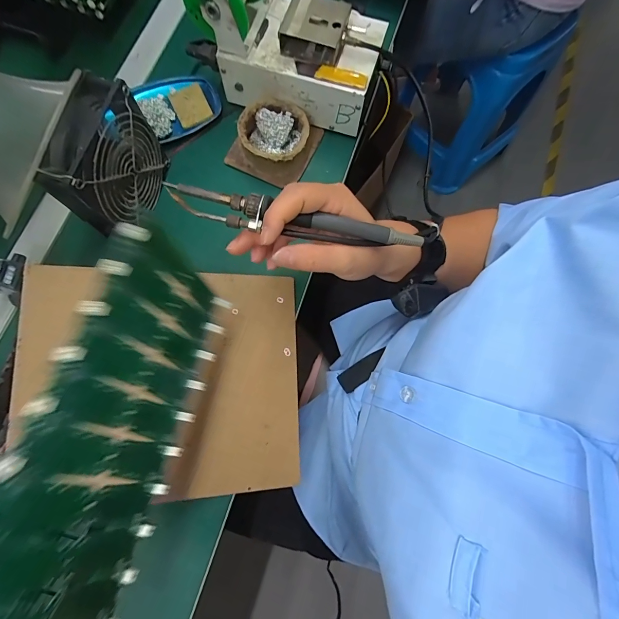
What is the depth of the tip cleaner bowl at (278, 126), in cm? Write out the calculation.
Edges: (237, 130), (309, 130)
Actual size: about 8.9 cm
Apparent size = 309 - 237 = 72 px
Focal length: about 340 px
Depth = focal length * actual size / apparent size = 340 * 8.9 / 72 = 42.0 cm
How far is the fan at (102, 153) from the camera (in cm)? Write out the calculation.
Edges: (125, 83), (68, 208)
Actual size: about 14.2 cm
Apparent size = sqrt((125 - 68)^2 + (208 - 83)^2) = 137 px
Depth = focal length * actual size / apparent size = 340 * 14.2 / 137 = 35.2 cm
